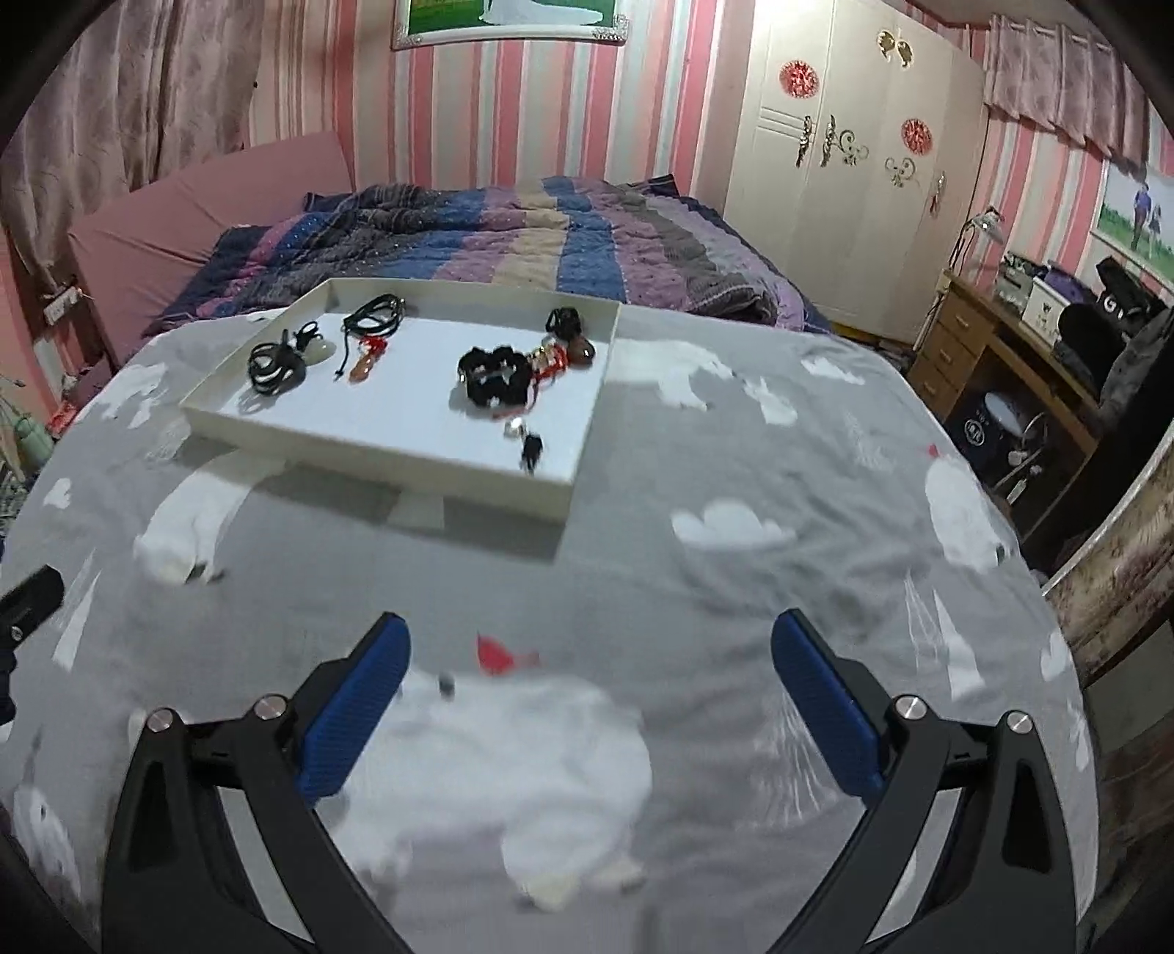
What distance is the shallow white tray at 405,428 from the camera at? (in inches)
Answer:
11.9 inches from the camera.
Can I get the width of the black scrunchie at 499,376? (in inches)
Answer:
That'd be about 2.1 inches.
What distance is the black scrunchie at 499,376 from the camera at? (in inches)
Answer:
Maybe 12.6 inches.
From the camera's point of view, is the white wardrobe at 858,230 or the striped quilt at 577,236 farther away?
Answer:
Probably the white wardrobe.
